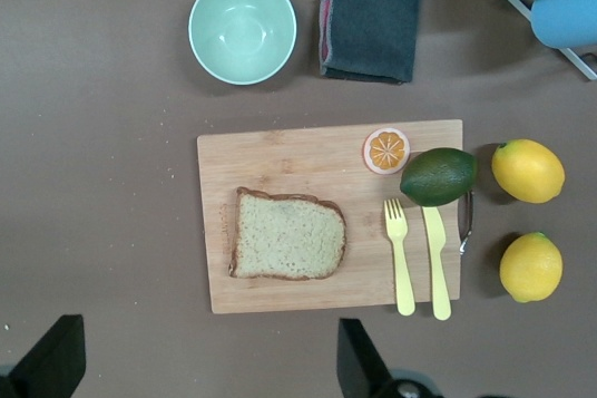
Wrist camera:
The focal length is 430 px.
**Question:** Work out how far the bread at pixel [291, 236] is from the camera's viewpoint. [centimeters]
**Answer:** I'd estimate 54.0 cm.

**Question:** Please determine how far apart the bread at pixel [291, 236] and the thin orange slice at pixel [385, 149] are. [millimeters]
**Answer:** Somewhere around 159 mm.

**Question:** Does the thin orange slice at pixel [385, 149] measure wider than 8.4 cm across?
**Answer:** no

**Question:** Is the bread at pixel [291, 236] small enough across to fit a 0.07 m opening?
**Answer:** no

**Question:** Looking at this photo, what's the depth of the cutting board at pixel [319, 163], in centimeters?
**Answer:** It's about 54.1 cm away.

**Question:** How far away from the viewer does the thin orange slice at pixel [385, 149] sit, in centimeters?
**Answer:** Depth: 53.2 cm.

